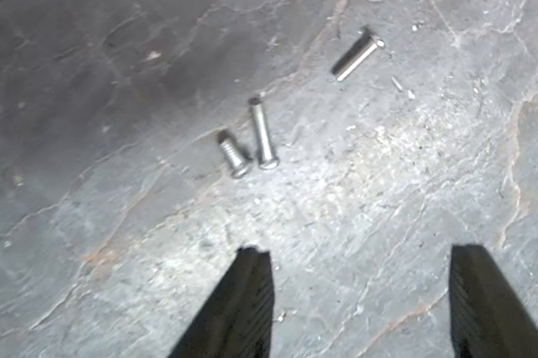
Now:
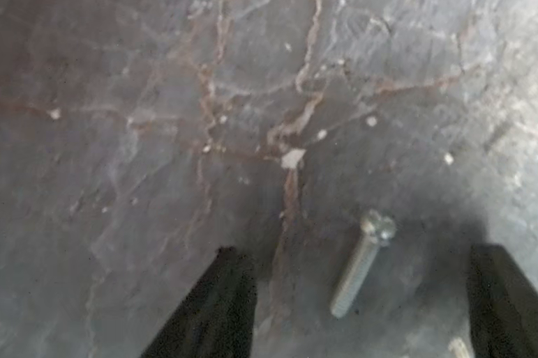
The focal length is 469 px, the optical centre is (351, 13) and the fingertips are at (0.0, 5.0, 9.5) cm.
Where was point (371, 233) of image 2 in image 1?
[377, 43]
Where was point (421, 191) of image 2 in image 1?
[396, 38]
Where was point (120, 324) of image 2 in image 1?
[211, 40]
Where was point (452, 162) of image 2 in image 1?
[415, 30]
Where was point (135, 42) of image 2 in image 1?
out of view
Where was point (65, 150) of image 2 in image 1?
out of view
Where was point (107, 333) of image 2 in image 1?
[200, 42]
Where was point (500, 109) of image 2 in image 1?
[444, 15]
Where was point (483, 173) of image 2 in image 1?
[426, 42]
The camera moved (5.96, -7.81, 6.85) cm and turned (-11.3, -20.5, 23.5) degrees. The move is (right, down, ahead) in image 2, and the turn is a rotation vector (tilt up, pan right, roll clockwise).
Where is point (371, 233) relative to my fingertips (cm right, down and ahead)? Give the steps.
Same point in image 1: (377, 43)
Lens distortion: small
Without the rotation = (377, 43) rotated by (11.3, 20.5, -23.5) degrees = (544, -101)
Parallax in y = -101 - 233 = -334 px
Pixels from centre = -101 - 13 = -114 px
Depth = (focal length * move down - pixels from centre * move ahead) / parallax = (469 * (-7.81) - (-114) * 6.85) / (-334) = (-3662.89 - (-780.9)) / (-334) = -2881.99 / (-334) = 8.6 cm
Right of the camera ~ 0.4 cm
Down from the camera ~ 3.8 cm
Offset = (right, down, depth) - fingertips = (0.4, 3.8, 8.6) - (0.0, 5.0, 9.5) = (0.4, -1.2, -0.9) cm
Between the fingers? maybe
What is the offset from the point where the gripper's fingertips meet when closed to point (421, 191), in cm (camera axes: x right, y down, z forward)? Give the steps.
Same point in image 1: (396, 38)
Lens distortion: small
Without the rotation = (396, 38) rotated by (11.3, 20.5, -23.5) degrees = (564, -116)
Parallax in y = -116 - 191 = -307 px
Pixels from centre = -116 - 13 = -129 px
Depth = (focal length * move down - pixels from centre * move ahead) / parallax = (469 * (-7.81) - (-129) * 6.85) / (-307) = (-3662.89 - (-883.65)) / (-307) = -2779.24 / (-307) = 9.1 cm
Right of the camera ~ 1.3 cm
Down from the camera ~ 3.2 cm
Offset = (right, down, depth) - fingertips = (1.3, 3.2, 9.1) - (0.0, 5.0, 9.5) = (1.3, -1.8, -0.4) cm
Between the fingers? no
